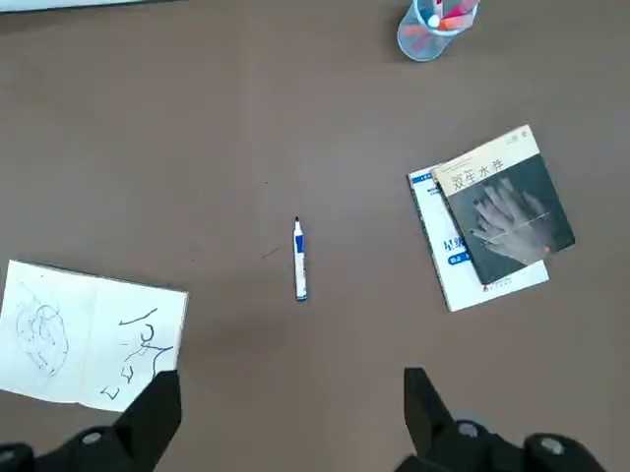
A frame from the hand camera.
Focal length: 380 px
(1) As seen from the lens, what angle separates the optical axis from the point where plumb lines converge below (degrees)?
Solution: 3°
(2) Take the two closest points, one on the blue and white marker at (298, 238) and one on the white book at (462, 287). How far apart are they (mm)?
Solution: 187 mm
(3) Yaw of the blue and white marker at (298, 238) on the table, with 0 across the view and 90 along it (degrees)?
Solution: 87°
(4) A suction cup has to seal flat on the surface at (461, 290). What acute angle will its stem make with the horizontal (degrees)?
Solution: 88°
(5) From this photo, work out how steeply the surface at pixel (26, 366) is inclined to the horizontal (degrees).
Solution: 4°
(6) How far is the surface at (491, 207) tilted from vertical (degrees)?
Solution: 88°
